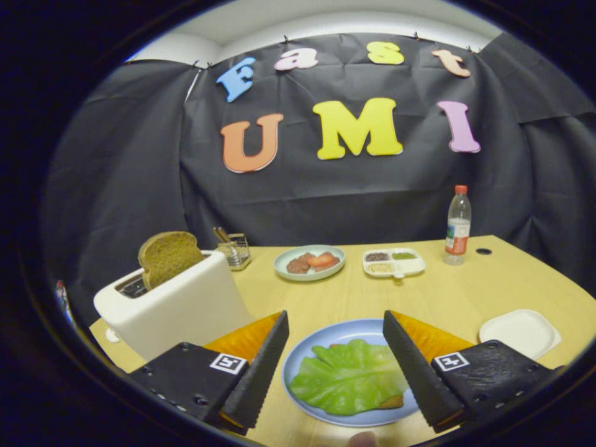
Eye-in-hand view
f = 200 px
[request] What's the distance to the pale wooden table @ (472,292) from the camera position? Answer in centimetres. Round it.
[reply] Approximately 27 centimetres
[request] Tell me the distance from the viewpoint to the surface at (291,276). Answer in centimetres. Round it.
[reply] Approximately 48 centimetres
[request] Roughly how far is the surface at (311,89) from the round blue plate @ (297,361) in the actual scene? Answer in centimetres. Round it.
[reply] Approximately 106 centimetres
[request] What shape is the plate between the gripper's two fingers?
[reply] Round
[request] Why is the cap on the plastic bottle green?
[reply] It isn't green; it's red.
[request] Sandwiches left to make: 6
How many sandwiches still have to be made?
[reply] There are 6 sandwiches left to make.
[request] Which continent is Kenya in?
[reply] Africa
[request] Can you tell how far the round blue plate @ (297,361) is from the camera? Answer in centimetres. Round it.
[reply] Approximately 21 centimetres
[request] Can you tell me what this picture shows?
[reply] A two-fingered gripper reaches over a wooden table set with food, a toaster and a bottle, in front of a black cloth hung with colorful letters.
